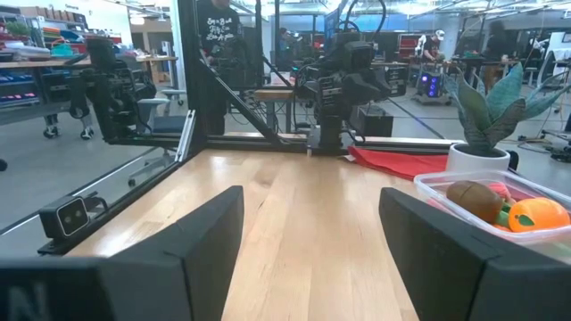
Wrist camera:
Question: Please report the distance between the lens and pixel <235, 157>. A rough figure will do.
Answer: 745 mm

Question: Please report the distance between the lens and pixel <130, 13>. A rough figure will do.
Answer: 4435 mm

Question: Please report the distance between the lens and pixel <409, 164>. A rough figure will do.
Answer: 663 mm

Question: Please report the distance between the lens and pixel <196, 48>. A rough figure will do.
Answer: 726 mm

